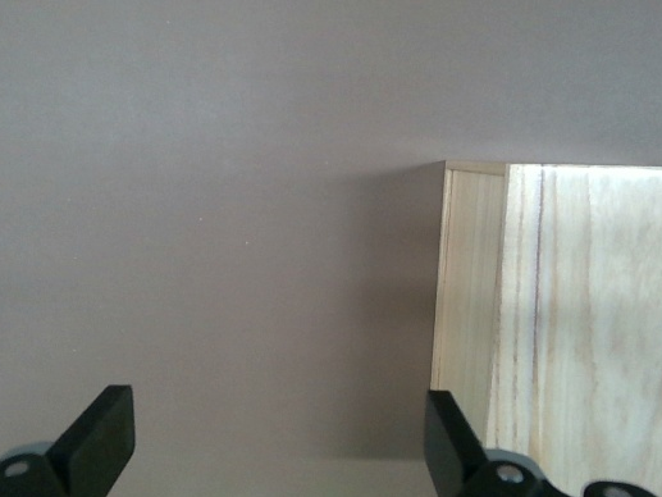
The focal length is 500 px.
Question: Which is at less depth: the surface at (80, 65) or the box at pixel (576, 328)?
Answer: The box at pixel (576, 328)

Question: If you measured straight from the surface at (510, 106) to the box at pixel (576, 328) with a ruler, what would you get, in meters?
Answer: Around 0.300 meters

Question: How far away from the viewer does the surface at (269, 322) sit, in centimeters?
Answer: Around 65.9 centimeters

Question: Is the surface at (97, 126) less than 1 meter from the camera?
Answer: Yes

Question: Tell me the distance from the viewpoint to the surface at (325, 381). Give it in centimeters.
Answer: Around 67.5 centimeters

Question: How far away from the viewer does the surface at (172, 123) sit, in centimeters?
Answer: Around 60.9 centimeters

